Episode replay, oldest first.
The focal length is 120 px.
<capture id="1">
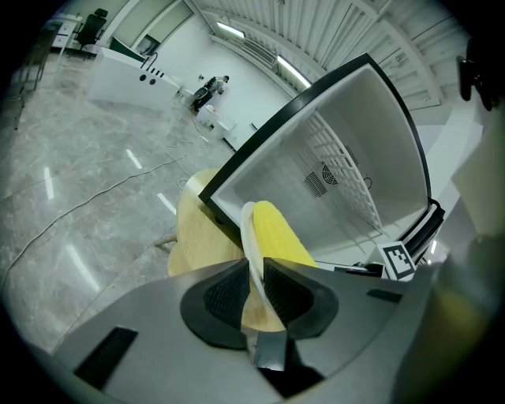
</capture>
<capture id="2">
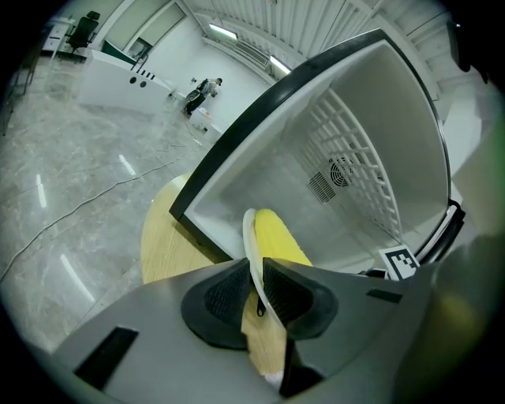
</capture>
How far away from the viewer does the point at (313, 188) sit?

approximately 320 mm

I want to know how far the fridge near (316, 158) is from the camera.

approximately 293 mm

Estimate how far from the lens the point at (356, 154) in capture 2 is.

approximately 165 mm

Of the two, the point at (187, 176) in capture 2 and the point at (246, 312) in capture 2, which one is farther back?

the point at (187, 176) in capture 2

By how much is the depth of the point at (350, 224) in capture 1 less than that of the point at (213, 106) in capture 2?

2690 mm

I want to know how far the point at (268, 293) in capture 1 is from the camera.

approximately 101 mm

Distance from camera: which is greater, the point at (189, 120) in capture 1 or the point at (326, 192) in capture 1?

the point at (189, 120) in capture 1

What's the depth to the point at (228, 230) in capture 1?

approximately 282 mm

